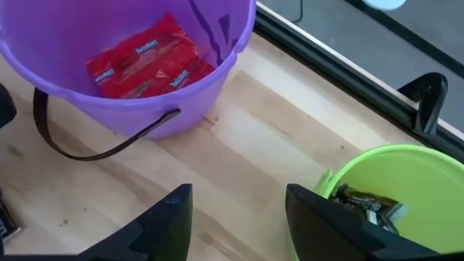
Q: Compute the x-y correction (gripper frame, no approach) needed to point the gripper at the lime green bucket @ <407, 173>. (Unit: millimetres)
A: Move the gripper 146 millimetres to the right and 42 millimetres down.
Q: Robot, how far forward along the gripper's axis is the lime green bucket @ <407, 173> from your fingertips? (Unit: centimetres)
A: It's 11.4 centimetres.
